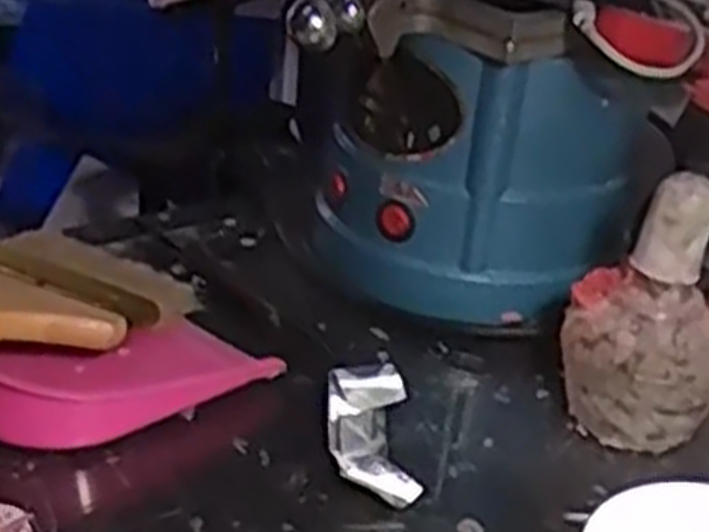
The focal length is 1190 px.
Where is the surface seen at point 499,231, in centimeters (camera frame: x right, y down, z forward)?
(7.1, -1.7, 58.7)

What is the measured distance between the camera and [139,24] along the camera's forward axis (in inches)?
38.03

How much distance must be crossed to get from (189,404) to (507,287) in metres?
0.18

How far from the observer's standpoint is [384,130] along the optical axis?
0.59m

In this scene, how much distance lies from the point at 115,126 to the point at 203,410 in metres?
0.49

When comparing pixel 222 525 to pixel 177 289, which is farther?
pixel 177 289

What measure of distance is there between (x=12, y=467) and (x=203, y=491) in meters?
0.08

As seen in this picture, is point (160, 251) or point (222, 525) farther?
point (160, 251)

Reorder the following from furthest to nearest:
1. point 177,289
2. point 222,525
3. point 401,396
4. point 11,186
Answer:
point 11,186 → point 177,289 → point 401,396 → point 222,525

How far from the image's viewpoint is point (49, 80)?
2.991 ft

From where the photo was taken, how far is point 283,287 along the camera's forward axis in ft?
2.05

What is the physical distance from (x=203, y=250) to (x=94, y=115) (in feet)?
1.07

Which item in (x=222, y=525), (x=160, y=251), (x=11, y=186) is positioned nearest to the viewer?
(x=222, y=525)

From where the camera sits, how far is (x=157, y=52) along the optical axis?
97.8 cm

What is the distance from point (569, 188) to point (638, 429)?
12.9 cm

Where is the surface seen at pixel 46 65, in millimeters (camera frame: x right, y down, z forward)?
(-235, -152, 909)

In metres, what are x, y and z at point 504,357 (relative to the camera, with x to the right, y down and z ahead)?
(0.075, 0.046, 0.596)

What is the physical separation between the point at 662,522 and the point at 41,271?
295 mm

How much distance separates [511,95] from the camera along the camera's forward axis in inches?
21.90

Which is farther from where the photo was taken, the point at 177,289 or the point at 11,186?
the point at 11,186

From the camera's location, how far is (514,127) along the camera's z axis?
0.56 m

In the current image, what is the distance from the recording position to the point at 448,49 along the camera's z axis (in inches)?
21.98

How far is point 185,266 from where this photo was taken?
639 mm
